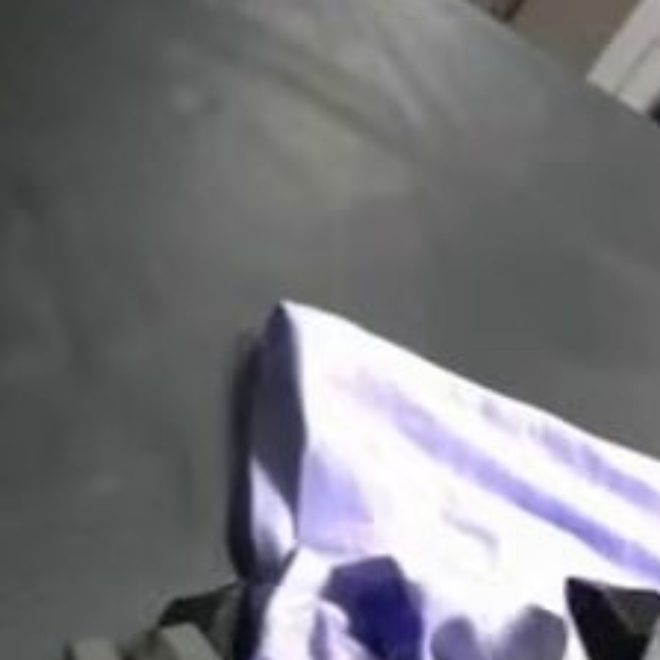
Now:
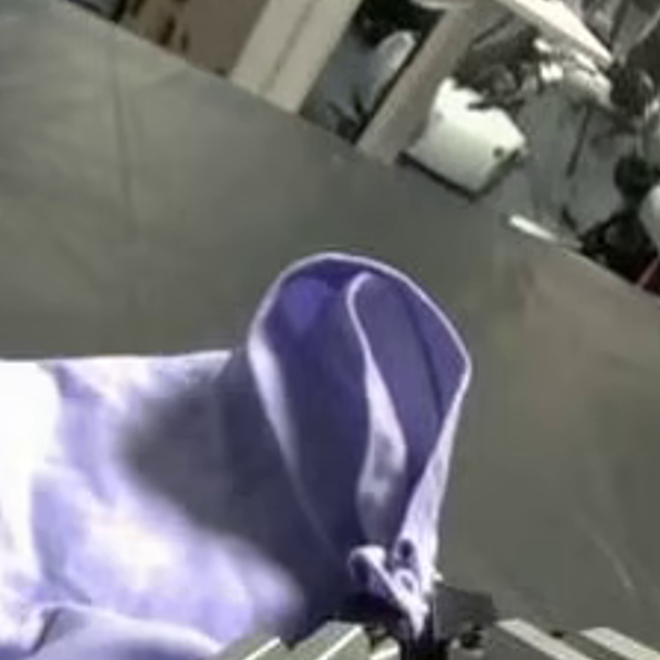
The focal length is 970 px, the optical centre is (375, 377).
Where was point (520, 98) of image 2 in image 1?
out of view
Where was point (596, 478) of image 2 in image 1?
out of view
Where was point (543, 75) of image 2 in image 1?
out of view
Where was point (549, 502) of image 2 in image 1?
out of view
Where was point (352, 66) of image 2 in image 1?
hidden
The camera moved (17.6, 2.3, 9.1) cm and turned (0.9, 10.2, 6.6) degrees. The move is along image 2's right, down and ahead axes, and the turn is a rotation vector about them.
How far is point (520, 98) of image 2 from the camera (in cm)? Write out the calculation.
Same point in image 1: out of view, so can't triangulate
Depth ≈ 220.8 cm
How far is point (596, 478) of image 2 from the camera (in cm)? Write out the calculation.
Same point in image 1: out of view, so can't triangulate
Depth ≈ 50.4 cm
